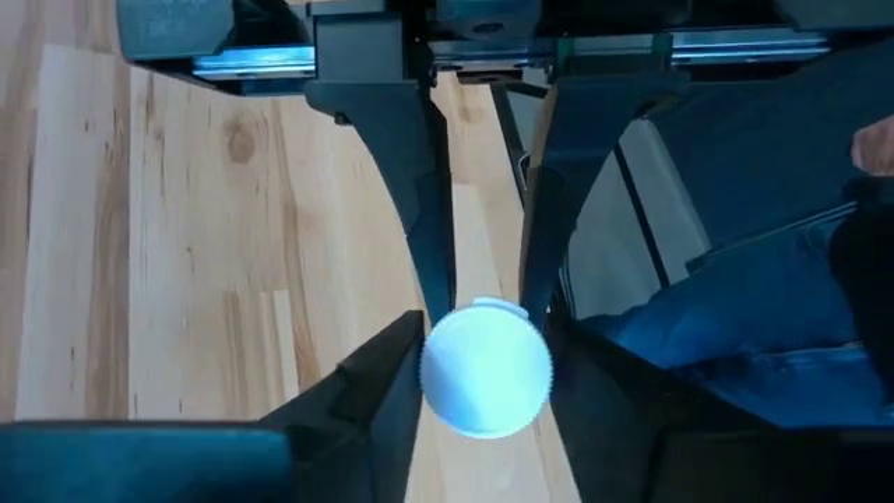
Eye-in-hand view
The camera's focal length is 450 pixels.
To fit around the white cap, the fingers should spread 1.0 inches.
